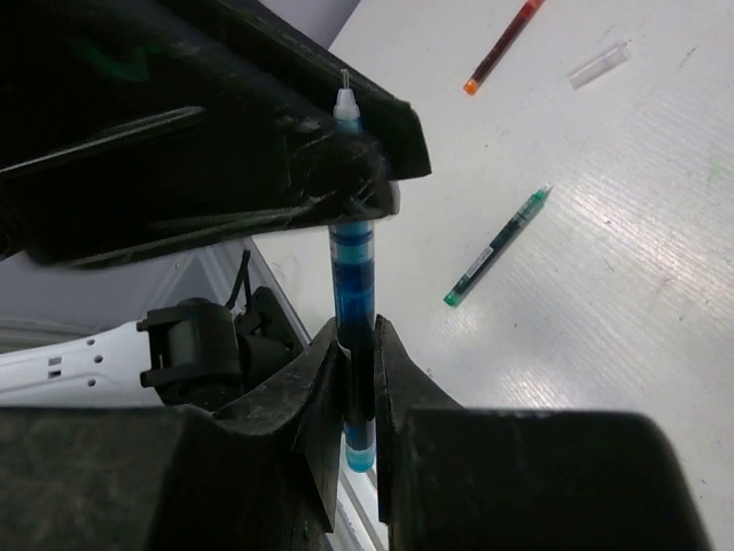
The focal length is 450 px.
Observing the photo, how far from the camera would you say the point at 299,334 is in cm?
48.5

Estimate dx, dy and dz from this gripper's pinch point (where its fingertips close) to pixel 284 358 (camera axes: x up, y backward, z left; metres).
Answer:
(-0.067, -0.304, 0.086)

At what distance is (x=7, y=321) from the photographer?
0.600m

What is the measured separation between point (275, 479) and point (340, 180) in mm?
46

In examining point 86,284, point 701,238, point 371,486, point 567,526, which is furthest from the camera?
point 86,284

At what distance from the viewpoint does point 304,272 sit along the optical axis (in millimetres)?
504

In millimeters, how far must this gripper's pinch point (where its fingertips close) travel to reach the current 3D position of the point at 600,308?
226

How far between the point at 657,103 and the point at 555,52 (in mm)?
98

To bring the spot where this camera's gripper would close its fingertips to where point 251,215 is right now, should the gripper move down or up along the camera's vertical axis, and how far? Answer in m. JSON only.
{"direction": "up", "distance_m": 0.029}

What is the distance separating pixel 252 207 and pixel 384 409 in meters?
0.044

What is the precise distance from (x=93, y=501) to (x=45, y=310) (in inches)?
29.16

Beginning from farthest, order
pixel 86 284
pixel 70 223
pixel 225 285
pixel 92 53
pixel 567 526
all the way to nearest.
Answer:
pixel 86 284
pixel 225 285
pixel 70 223
pixel 92 53
pixel 567 526

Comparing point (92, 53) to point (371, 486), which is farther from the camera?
point (371, 486)

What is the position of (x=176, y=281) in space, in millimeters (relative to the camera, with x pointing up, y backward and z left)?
(-13, -664, 296)

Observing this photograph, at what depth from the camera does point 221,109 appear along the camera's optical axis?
0.076 metres

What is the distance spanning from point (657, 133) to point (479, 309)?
177 millimetres

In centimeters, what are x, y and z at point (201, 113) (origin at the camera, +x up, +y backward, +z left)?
(2.7, -7.7, 3.0)

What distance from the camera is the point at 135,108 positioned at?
0.260 feet

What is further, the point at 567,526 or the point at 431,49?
the point at 431,49

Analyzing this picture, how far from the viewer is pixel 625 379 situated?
0.954ft

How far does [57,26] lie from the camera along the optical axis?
7.5 centimetres

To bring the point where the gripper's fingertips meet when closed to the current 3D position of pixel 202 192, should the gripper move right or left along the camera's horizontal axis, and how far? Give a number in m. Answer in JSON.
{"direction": "left", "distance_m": 0.028}

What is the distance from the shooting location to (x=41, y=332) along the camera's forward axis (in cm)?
62.8

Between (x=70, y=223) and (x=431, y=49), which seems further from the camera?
(x=431, y=49)

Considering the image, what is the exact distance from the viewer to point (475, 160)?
1.298 feet

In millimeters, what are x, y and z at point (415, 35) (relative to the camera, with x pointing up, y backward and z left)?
(251, -472, -42)

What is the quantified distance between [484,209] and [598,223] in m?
0.091
